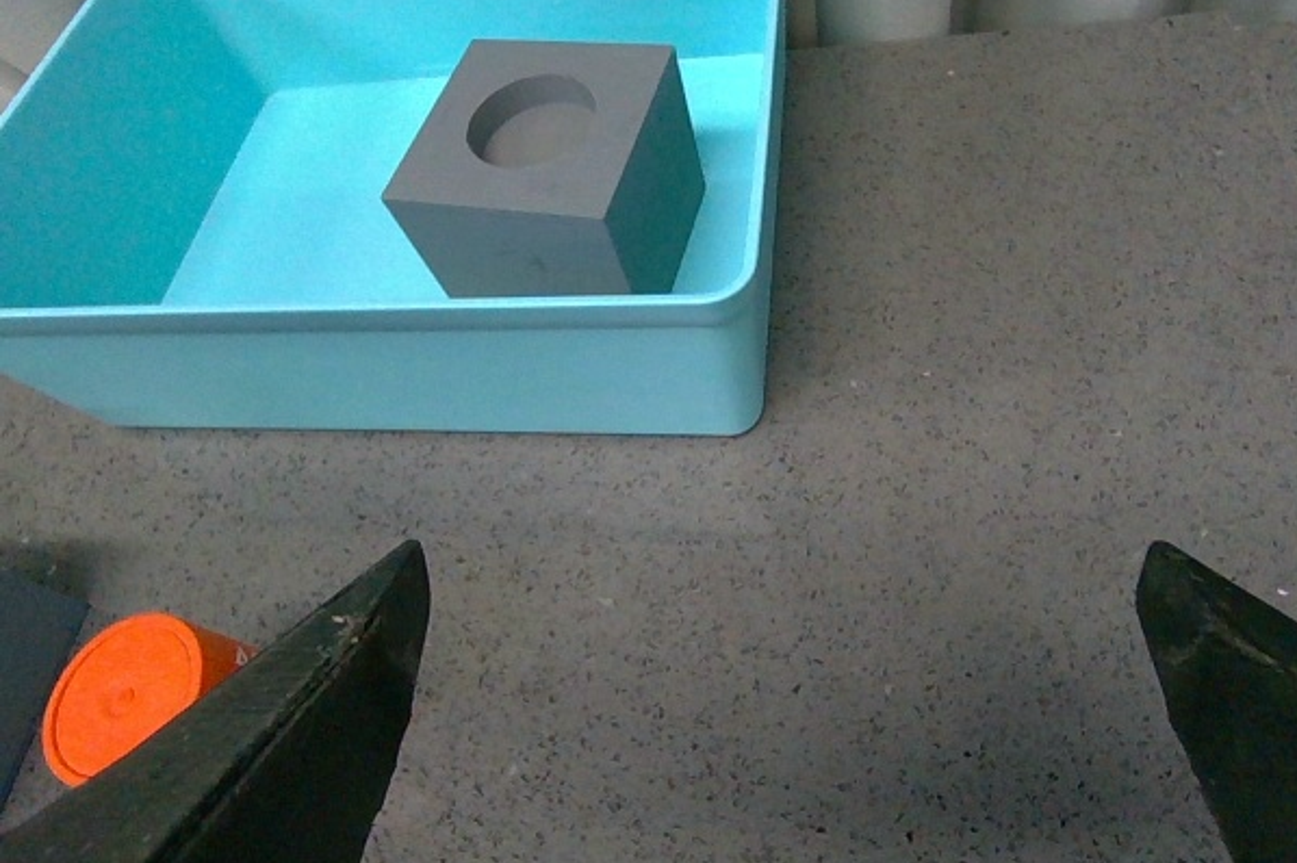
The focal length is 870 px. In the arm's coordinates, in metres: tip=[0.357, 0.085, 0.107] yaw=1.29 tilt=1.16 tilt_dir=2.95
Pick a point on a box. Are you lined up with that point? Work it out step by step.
Box: pixel (209, 267)
Spot straight below the gripper: (850, 826)
Offset right in the picture: about -0.290 m
Offset up in the picture: about 0.251 m
Picture right, in the arm's axes = (cos(yaw), sin(yaw)) = (cos(1.29), sin(1.29)) = (0.277, 0.961)
Picture up, in the arm's axes = (-sin(yaw), cos(yaw)) = (-0.961, 0.277)
Move = offset right * picture right + offset up * picture up = -0.290 * (0.277, 0.961) + 0.251 * (-0.961, 0.277) = (-0.322, -0.209) m
Goal = tip + move = (0.357, 0.085) + (-0.322, -0.209) = (0.035, -0.124) m
Length of the move = sqrt((-0.322)^2 + (-0.209)^2) = 0.384 m
Lined up (within 0.02 m)? 0.384 >= 0.02, so no
